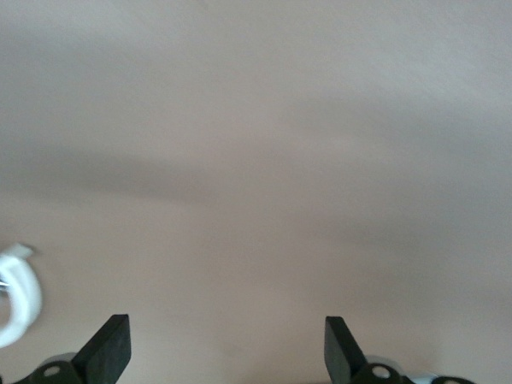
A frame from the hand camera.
the white curved clip forward separation from the jaw tips along the gripper's pointing direction (mm):
187
fingertip-to-white curved clip lateral offset (mm; use signs: + is left):
+245
